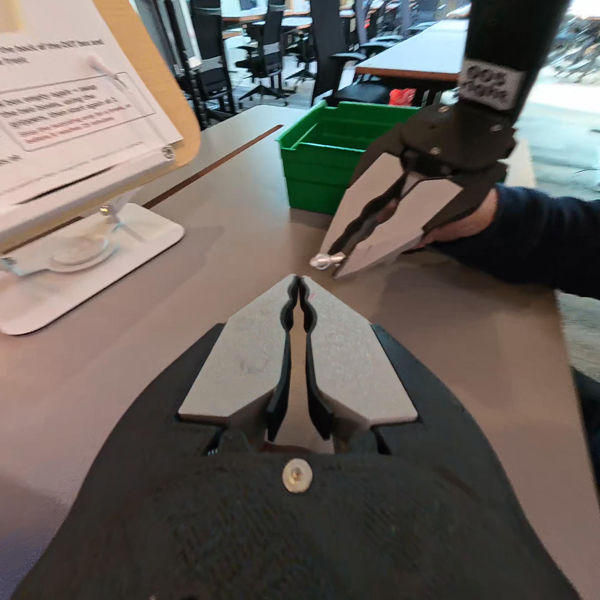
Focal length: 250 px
How distant is the stand at (x=84, y=247) from the bolt at (x=324, y=259)? Tell me briefly.
I'd say 35.5 cm.
The green bin at (x=318, y=162) from pixel (x=42, y=24), distance? Tell me briefly.
27.6 cm or so.
Which of these two is further from the camera: the bolt at (x=324, y=259), the green bin at (x=318, y=162)? Tell me briefly.
The farther one is the green bin.
depth from camera for the stand at (x=84, y=247)
Tell me briefly.
Around 33.8 cm.
How far is pixel (x=542, y=73) from me, looking through this camera? Tell me briefly.
That's 409.7 cm.
What's the camera depth reading for pixel (x=42, y=24)? Tell me briefly.
It's roughly 21.1 cm from the lens.
